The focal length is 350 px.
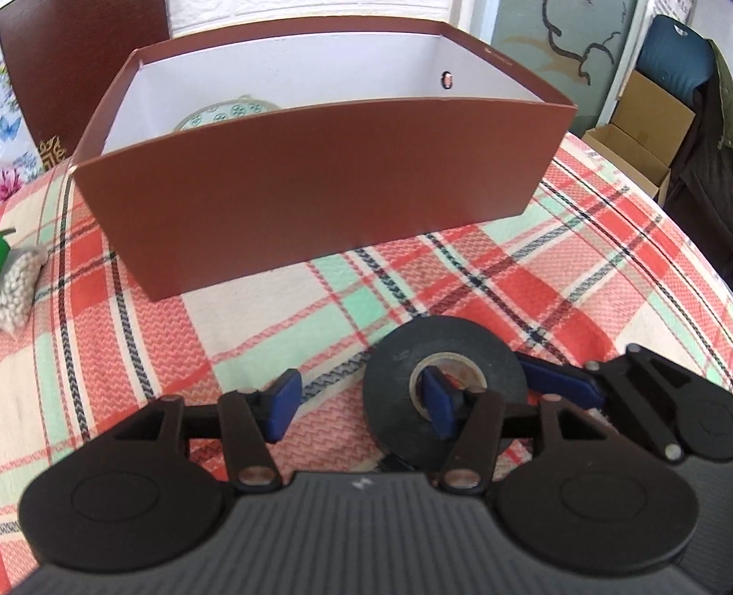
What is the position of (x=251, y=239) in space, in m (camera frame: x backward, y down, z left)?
(-0.179, -0.031, 0.063)

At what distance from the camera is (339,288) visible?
20.5 centimetres

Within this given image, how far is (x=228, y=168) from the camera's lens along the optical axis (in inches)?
5.27

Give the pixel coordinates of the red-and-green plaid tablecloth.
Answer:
[285, 329]

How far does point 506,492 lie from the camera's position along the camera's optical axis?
53 mm

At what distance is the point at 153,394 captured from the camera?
0.157 meters

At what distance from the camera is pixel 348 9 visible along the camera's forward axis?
39.5cm

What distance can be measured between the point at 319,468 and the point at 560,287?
0.627 feet

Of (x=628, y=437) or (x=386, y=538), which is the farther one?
(x=628, y=437)

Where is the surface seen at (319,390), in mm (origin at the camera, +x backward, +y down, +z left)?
(-166, 46, 23)

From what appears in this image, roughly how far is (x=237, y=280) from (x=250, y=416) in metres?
0.138

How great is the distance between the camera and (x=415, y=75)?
30.9 cm

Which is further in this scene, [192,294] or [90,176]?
[192,294]

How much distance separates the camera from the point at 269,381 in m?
0.167

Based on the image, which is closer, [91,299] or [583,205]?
[91,299]

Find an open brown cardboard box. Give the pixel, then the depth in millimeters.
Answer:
(322, 181), 162 millimeters

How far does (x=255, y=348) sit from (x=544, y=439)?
14.9 cm

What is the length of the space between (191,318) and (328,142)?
0.126 metres

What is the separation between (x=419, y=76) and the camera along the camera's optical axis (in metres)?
0.310
